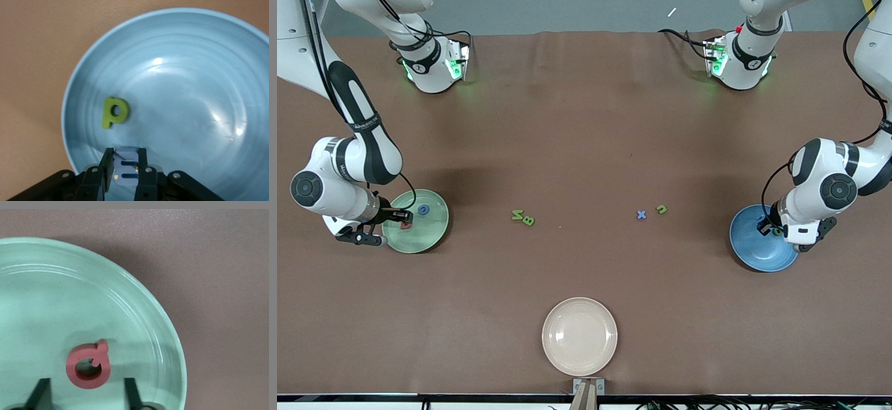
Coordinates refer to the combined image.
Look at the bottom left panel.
Find the true width of the pinkish red letter at pixel (87, 366). Roughly is fine. Tell me briefly.
Answer: Maybe 3 centimeters.
The pinkish red letter at pixel (87, 366) is how far from the camera? Roughly is fine. Tell me briefly.
Answer: It's 18 centimeters away.
